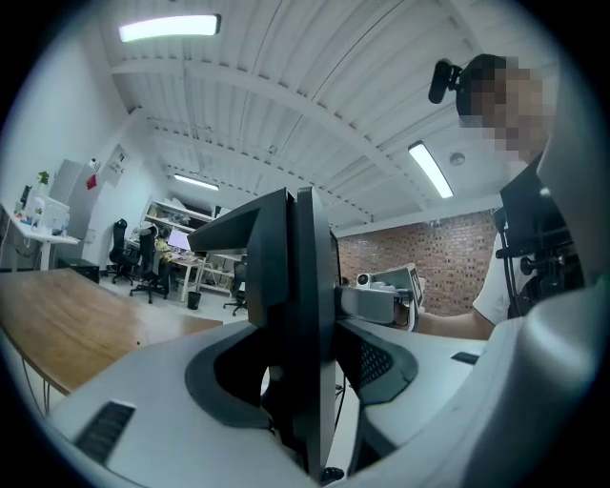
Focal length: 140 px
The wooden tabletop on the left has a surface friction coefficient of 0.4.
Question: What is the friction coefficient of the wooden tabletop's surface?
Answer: The wooden tabletop's friction coefficient is 0.4.

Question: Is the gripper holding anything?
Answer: No, nothing can be clearly seen in the gripper's grasp.

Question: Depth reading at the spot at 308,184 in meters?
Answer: About 2.84 metres.

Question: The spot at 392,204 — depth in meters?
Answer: About 2.81 metres.

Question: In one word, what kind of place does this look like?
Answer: Workshop

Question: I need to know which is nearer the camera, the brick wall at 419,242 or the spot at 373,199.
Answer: The brick wall at 419,242.

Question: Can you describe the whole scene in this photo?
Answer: A fisheye view shows a room with a white ribbed ceiling, bright strip lights and a brick wall on the right. Black office chairs and desks stand in the background, with a wooden tabletop on the left. A dark gripper fills the middle, and a person with a blurred face is at the right edge.

